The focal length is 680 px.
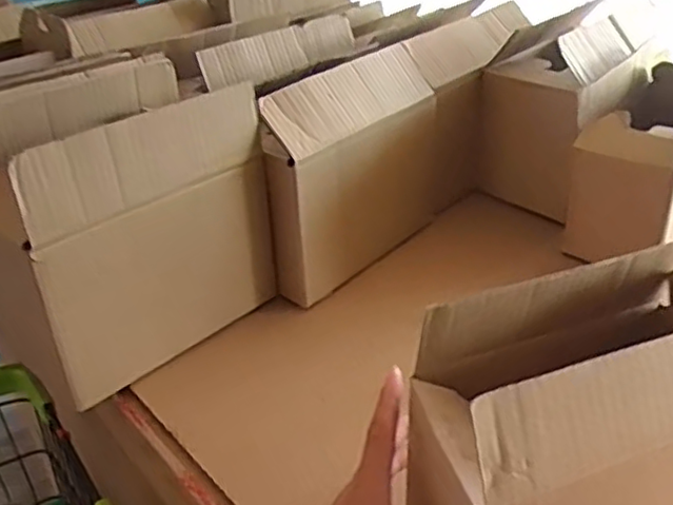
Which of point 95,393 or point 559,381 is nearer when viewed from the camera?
point 559,381

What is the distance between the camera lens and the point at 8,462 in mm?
773

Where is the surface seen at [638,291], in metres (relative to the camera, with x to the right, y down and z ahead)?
(0.197, 0.025, 0.443)

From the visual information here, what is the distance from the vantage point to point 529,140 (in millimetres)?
834

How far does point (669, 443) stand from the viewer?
346 mm

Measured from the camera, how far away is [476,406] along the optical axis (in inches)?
12.23

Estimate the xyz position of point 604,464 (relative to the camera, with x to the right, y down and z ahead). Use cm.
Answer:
(13.1, 10.4, 33.2)

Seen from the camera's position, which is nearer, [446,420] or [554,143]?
[446,420]

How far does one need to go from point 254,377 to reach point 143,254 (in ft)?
0.544

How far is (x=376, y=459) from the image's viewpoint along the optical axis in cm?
37.8

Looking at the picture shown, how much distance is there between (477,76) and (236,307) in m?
0.389

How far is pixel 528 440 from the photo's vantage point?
0.319 metres

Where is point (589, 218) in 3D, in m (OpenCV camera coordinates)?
(0.263, -0.035, 0.706)

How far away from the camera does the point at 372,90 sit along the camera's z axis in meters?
0.719

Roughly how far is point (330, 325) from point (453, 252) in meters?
0.206

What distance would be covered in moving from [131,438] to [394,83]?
0.445m

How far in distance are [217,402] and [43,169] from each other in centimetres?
26.5

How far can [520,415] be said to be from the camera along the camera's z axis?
31.8cm

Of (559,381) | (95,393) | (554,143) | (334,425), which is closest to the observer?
(559,381)

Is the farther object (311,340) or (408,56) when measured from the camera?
(408,56)

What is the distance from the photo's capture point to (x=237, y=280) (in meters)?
0.661

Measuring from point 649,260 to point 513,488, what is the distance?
18.8 cm

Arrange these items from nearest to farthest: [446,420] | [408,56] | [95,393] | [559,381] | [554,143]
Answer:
[559,381] < [446,420] < [95,393] < [408,56] < [554,143]
